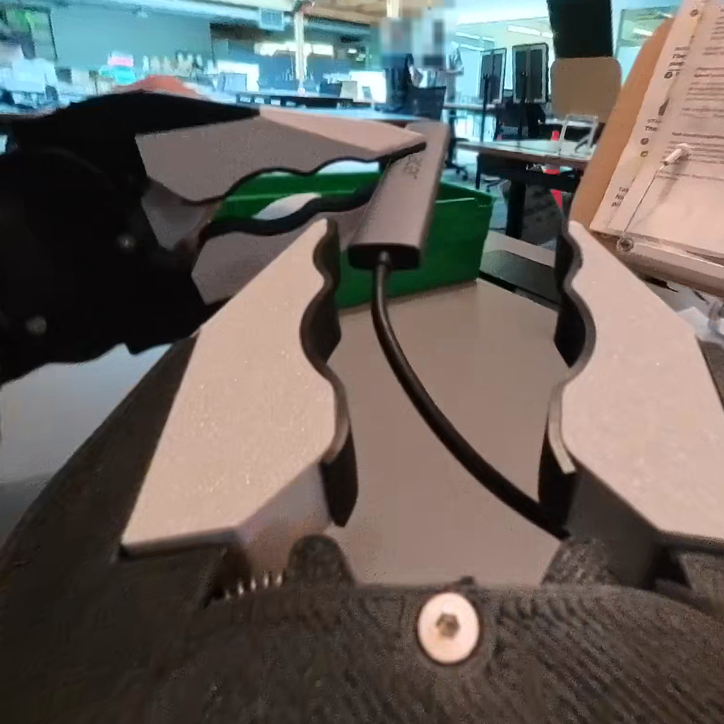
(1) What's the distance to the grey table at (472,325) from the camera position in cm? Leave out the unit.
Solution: 48.5
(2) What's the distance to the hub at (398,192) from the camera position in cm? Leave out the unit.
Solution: 17.1
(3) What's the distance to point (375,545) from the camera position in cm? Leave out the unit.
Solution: 27.2
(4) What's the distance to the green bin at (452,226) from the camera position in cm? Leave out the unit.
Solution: 52.9
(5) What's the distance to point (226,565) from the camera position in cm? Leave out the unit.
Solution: 7.0
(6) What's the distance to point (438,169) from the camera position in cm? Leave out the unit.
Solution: 17.9
